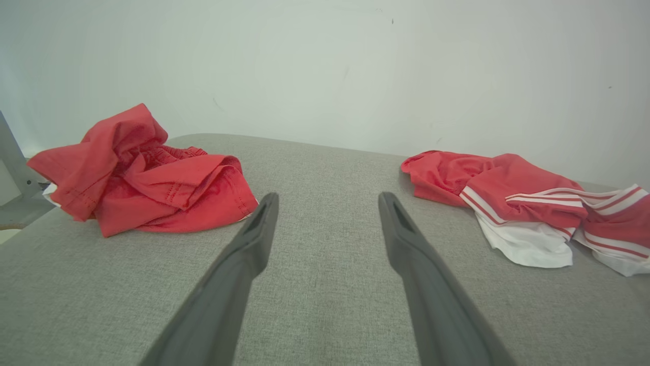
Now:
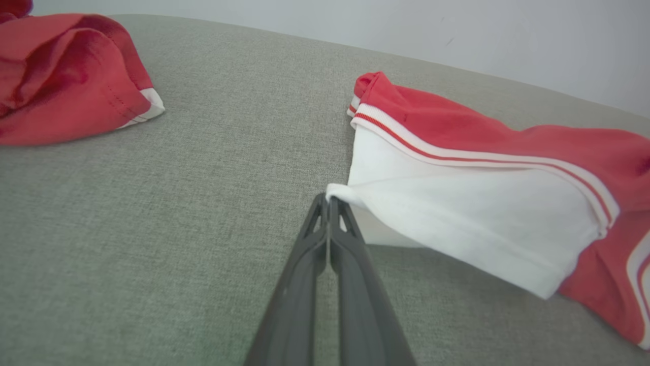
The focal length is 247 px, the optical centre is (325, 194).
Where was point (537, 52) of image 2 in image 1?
[511, 142]
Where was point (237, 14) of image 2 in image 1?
[278, 129]
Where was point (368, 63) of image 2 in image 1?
[380, 166]
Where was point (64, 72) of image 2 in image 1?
[209, 189]
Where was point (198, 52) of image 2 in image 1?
[269, 166]
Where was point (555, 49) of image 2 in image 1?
[526, 139]
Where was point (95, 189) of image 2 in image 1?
hidden
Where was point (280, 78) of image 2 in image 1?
[326, 183]
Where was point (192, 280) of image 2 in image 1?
[298, 311]
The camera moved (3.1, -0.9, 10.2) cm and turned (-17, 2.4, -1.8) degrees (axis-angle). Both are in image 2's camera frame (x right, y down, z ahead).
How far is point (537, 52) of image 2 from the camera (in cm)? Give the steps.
In image 1: (511, 142)
Lens distortion: too large to triangulate
Depth by eye ≈ 49.9 cm
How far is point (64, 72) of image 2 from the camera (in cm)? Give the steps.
In image 1: (209, 189)
Lens distortion: too large to triangulate
Depth by eye ≈ 14.1 cm
